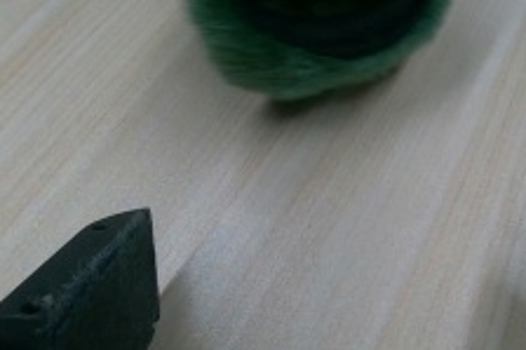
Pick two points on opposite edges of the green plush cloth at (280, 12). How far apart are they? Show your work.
Real size ≈ 5.3 cm
Edge pixels: (191, 12), (442, 12)
Size in pixels = 442 - 191 = 251 px
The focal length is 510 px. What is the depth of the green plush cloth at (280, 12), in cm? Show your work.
Distance = focal length · real size / size in pixels = 510 · 5.3 / 251 = 10.8 cm
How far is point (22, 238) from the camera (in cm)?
11.1
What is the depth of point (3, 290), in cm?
10.5
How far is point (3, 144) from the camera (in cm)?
12.3
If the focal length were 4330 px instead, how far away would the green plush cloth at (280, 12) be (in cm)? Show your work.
Distance = focal length · real size / size in pixels = 4330 · 5.3 / 251 = 91.4 cm
